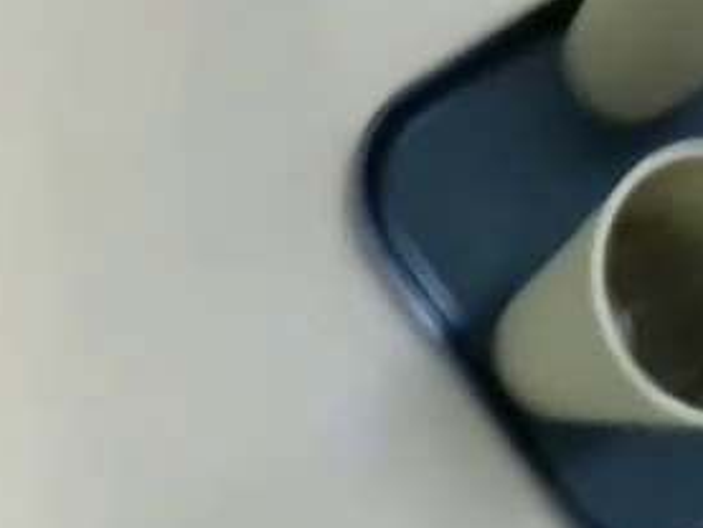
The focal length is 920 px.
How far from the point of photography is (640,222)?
1.116 ft

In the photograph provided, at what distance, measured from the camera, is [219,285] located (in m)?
0.402

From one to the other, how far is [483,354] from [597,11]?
0.517 ft

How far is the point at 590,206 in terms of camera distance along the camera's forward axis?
42.3 centimetres

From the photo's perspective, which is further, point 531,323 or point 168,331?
point 168,331

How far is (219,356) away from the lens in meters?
0.397

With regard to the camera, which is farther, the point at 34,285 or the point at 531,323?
the point at 34,285

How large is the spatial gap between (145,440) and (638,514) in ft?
0.730

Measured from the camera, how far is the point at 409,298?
0.406 m

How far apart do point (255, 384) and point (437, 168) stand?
12.6 centimetres

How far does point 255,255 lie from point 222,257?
0.015 meters

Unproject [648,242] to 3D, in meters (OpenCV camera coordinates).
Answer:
(0.118, -0.008, 0.356)

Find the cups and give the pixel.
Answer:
(686, 288)

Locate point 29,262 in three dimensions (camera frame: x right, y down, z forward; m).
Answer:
(-0.143, 0.000, 0.395)

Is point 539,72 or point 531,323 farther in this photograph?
point 539,72

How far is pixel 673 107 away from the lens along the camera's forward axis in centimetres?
43.3

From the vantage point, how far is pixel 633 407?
27.1 centimetres

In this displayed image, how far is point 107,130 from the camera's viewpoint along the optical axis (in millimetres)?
408
